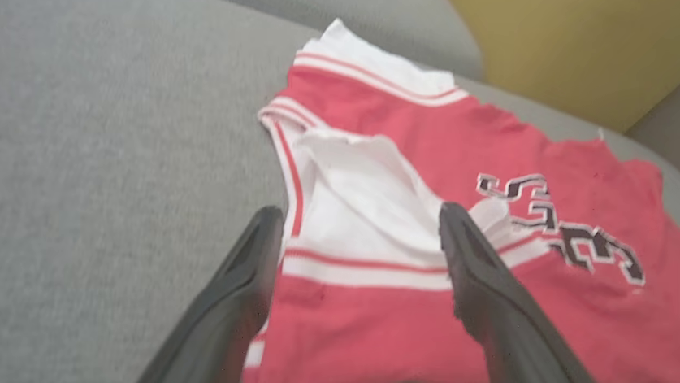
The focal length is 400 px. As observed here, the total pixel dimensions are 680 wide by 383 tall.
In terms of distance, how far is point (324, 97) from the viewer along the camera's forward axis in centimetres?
27.5

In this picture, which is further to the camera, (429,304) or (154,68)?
(154,68)

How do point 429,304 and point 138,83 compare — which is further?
point 138,83

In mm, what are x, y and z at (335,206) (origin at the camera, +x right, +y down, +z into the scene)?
(-2, 7, 200)

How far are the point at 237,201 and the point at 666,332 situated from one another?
0.908ft

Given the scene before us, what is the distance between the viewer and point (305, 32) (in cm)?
36.7

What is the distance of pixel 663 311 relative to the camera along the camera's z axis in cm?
25.1

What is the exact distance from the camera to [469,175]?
0.923 ft

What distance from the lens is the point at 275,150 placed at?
228 millimetres

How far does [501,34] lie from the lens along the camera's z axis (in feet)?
2.26

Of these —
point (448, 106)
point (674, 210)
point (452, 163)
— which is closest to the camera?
point (452, 163)

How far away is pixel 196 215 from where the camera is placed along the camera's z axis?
0.598 ft

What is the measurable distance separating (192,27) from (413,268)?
0.23 metres

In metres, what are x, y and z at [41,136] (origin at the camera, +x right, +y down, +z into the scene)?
(-0.133, -0.025, 0.179)

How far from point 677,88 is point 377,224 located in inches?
32.00

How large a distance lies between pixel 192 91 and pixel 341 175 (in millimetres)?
104

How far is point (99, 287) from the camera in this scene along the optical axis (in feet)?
0.49
